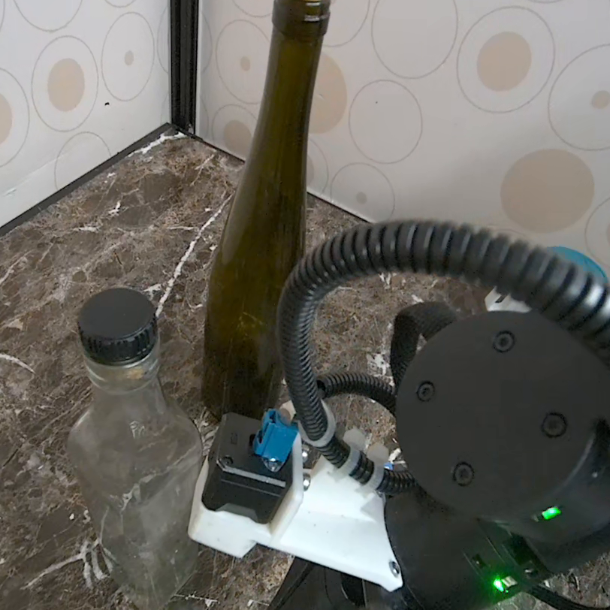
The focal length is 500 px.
Q1. What would you say the width of the black cap at x=119, y=316 is in mm?
A1. Approx. 28 mm.

Q2. What's the range from the camera to the bottle at x=134, y=441 in mm?
A2. Approx. 229 mm.

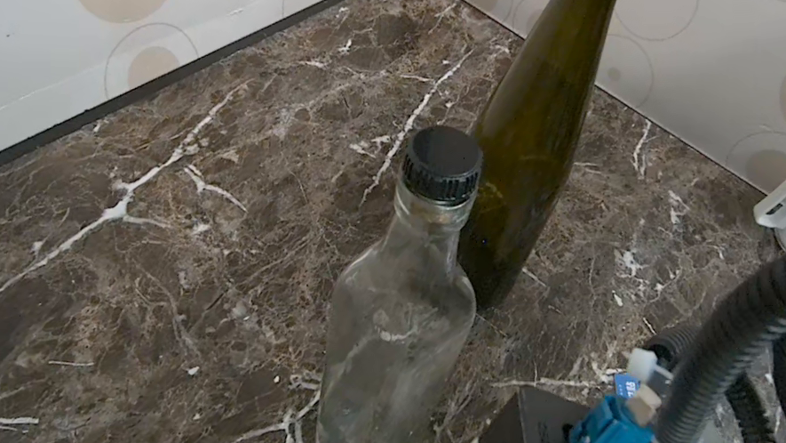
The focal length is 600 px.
Q3. What's the range from the camera to the black cap at x=445, y=159 in mm?
A3. Approx. 208 mm.

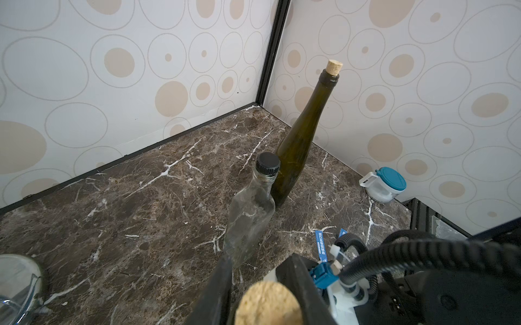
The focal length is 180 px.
Q4. What's the range from the camera to the cork at x=268, y=305 in mm?
A4. Approx. 63 mm.

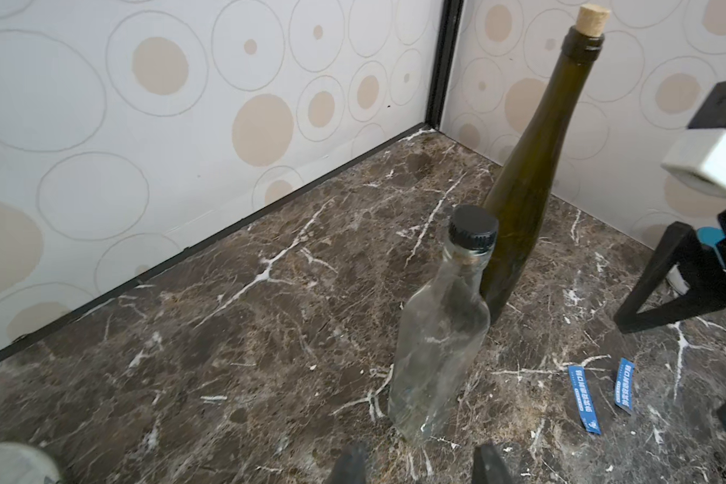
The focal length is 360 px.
Q5. What's the range from the camera to the bottle at x=443, y=324 in mm?
A5. Approx. 251 mm.

